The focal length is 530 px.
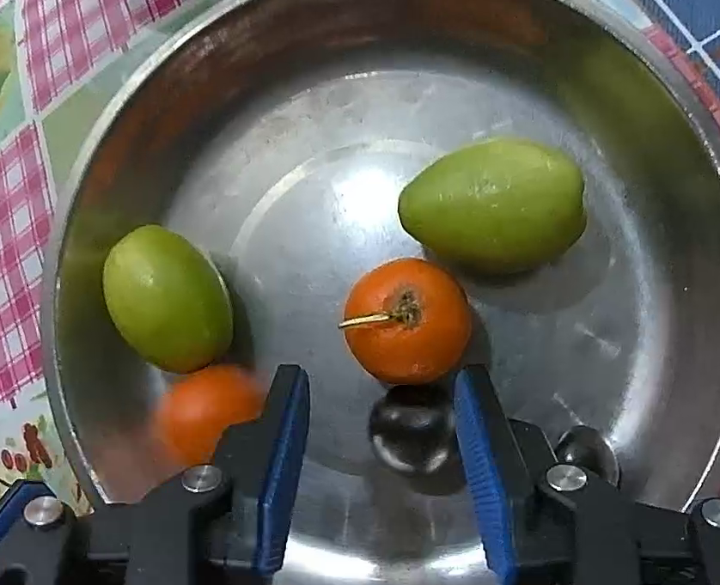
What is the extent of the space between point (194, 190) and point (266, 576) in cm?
15.3

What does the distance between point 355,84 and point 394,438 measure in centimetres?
12.3

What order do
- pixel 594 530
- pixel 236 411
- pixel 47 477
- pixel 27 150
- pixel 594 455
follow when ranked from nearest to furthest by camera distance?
1. pixel 594 530
2. pixel 594 455
3. pixel 236 411
4. pixel 47 477
5. pixel 27 150

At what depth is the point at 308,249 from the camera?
182 mm

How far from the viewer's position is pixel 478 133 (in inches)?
6.75

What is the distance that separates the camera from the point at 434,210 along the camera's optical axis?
0.144 metres

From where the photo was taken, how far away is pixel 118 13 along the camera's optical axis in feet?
0.713

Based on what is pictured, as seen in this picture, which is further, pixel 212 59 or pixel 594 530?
pixel 212 59

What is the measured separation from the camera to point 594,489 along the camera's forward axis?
2.92 inches

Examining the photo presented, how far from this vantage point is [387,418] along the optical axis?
0.150 metres

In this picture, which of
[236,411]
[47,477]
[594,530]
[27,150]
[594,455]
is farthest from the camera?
[27,150]

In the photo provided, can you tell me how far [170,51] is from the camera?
16.7cm

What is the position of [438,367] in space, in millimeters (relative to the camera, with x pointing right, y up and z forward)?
(22, -21, 144)

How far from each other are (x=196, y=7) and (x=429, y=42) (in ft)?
0.376

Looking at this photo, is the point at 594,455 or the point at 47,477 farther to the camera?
the point at 47,477

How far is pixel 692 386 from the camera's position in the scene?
0.133 meters

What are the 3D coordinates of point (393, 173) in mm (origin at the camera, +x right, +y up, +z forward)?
(12, 41, 178)

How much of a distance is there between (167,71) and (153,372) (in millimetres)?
110

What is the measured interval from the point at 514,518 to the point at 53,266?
16.9 cm

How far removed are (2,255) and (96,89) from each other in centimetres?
9.3

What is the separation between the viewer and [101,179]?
0.174 metres

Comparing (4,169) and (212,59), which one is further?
(4,169)

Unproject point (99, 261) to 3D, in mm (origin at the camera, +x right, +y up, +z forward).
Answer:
(-97, 10, 178)
